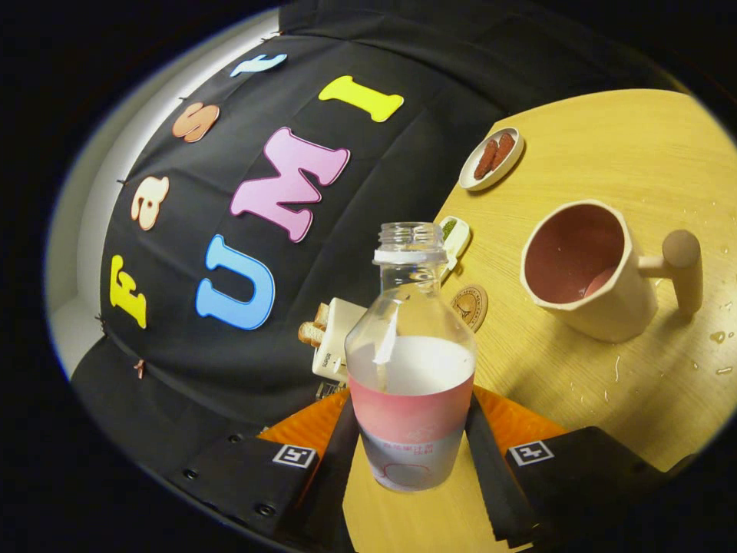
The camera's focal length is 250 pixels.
Distance of the point at [409, 100] from the lens, in inches?
26.1

Ranking the point at [537, 257] and the point at [360, 375] by distance from the camera, which comes out farther?
point at [537, 257]

At what distance from the camera does the point at [443, 411] appear, in inches?
3.6

What depth would a depth sensor at the camera report for the point at [410, 355], in inches?
3.7

Camera-to-point at [621, 225] range, in inches?
3.3

Quick check: how far is the point at [360, 375] from the point at [621, 225], in inches?
6.6

Camera-to-point at [284, 426] range, in inches?
3.7

